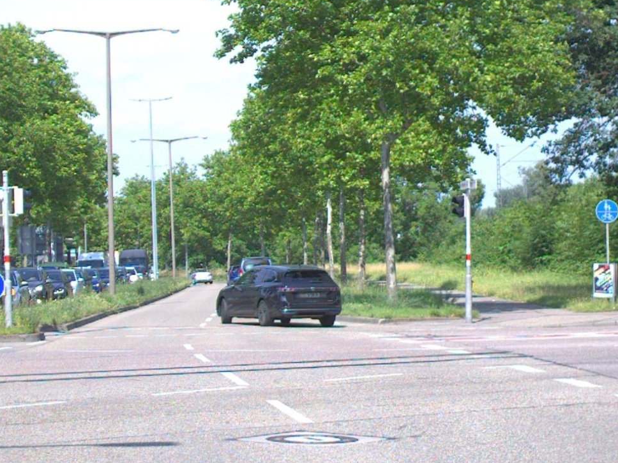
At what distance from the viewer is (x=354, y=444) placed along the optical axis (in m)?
16.8

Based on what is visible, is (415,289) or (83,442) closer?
(83,442)

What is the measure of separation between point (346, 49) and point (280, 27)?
196cm

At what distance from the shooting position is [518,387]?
2349cm

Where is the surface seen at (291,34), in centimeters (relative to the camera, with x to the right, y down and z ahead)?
(-47, -523, 5860)

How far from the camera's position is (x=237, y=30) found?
59971 millimetres

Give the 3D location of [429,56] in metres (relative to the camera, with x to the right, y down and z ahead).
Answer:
(3.10, -4.48, 56.38)

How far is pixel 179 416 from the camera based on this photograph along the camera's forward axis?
19.5 metres

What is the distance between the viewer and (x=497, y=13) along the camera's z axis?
5784 centimetres

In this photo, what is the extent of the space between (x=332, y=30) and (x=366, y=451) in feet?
158

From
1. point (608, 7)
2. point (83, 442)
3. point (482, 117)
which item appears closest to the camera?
point (83, 442)

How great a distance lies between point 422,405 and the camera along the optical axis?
2048 cm

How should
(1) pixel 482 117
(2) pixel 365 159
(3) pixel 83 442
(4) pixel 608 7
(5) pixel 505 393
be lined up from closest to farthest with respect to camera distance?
(3) pixel 83 442 → (5) pixel 505 393 → (1) pixel 482 117 → (4) pixel 608 7 → (2) pixel 365 159

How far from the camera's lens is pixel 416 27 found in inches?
2189

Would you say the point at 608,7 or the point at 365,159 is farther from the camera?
the point at 365,159

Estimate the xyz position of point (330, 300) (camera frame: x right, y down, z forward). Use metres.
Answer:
(0.51, 1.61, 51.37)

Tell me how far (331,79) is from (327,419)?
1857 inches

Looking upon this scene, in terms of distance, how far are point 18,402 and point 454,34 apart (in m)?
35.0

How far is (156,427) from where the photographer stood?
18263 mm

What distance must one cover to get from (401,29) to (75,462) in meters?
42.4

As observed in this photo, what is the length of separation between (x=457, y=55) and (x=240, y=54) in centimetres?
669

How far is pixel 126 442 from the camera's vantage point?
16782 millimetres
